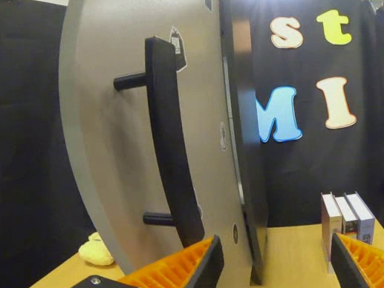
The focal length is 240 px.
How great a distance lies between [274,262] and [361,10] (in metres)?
1.46

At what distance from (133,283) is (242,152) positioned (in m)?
0.35

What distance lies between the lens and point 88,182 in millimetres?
124

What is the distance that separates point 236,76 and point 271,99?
0.75 meters

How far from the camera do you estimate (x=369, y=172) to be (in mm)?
891

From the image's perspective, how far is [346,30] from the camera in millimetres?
937

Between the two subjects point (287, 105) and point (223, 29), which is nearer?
point (223, 29)

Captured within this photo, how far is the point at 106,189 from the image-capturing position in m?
0.13

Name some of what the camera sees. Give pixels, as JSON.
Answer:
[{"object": "dark vertical bar handle", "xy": [169, 141]}, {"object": "cabinet door", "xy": [132, 104]}]

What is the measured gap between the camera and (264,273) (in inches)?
22.09

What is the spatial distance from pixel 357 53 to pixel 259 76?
1.734ft

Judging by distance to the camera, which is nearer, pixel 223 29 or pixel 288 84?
pixel 223 29

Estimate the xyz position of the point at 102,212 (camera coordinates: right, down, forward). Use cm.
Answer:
(-5.4, 4.3, 12.8)

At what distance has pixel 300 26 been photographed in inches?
40.13

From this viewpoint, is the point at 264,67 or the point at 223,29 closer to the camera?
the point at 223,29

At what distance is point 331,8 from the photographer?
3.153 ft

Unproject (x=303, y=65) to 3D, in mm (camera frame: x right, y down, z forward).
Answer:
(508, -437, 1016)

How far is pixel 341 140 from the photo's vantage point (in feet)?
3.10
